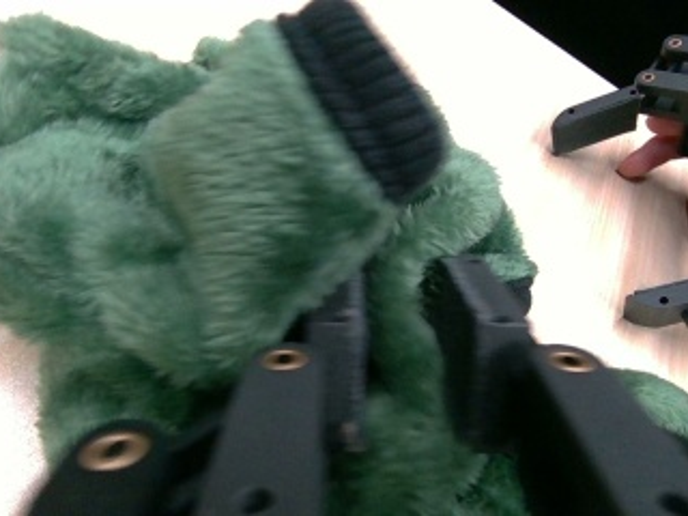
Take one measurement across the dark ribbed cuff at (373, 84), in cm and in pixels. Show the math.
True size: about 1.4 cm
Endpoints: (330, 115), (400, 66)
Size in pixels = sqrt((400 - 330)^2 + (115 - 66)^2) = 85 px
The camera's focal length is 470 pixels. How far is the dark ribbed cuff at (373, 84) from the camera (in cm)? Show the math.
Distance = focal length * true size / size in pixels = 470 * 1.4 / 85 = 7.7 cm
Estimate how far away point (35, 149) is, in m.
0.085
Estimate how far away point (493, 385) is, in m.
0.076
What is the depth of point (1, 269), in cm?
8.1
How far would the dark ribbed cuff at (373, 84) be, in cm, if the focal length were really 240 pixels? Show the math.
Distance = focal length * true size / size in pixels = 240 * 1.4 / 85 = 4.0 cm
